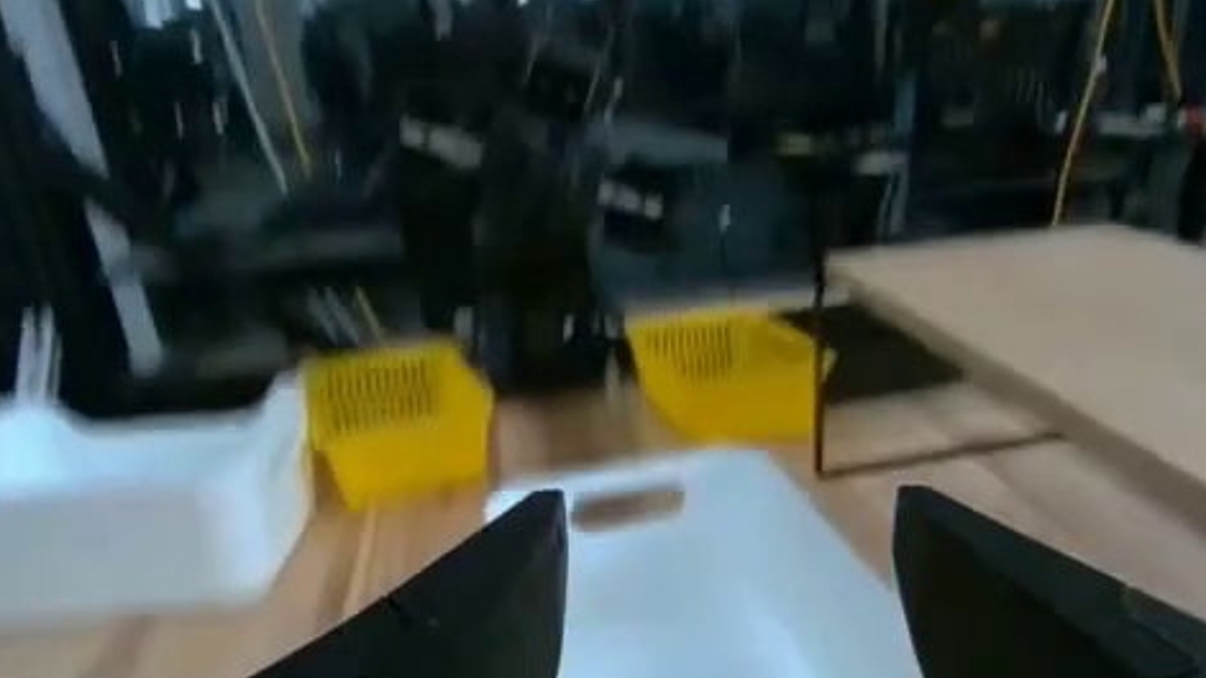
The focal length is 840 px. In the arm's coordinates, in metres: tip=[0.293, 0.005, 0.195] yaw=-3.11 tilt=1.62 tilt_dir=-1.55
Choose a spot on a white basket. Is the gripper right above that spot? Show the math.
White basket: pixel (44, 515)
Spot straight below the gripper: below the picture
Offset right in the picture ≈ -0.324 m
Offset up in the picture ≈ 0.266 m
Picture right, in the arm's axes = (cos(yaw), sin(yaw)) = (cos(-3.11), sin(-3.11)) = (-1.000, -0.032)
Picture up, in the arm's axes = (-sin(yaw), cos(yaw)) = (0.032, -1.000)
Move = offset right × picture right + offset up × picture up = -0.324 × (-1.000, -0.032) + 0.266 × (0.032, -1.000) = (0.333, -0.256) m
New position = tip + move = (0.293, 0.005) + (0.333, -0.256) = (0.626, -0.251) m
Length of the move = √(0.333² + (-0.256)²) = 0.420 m
Lined up (within 0.02 m)? 0.420 ≥ 0.02, so no
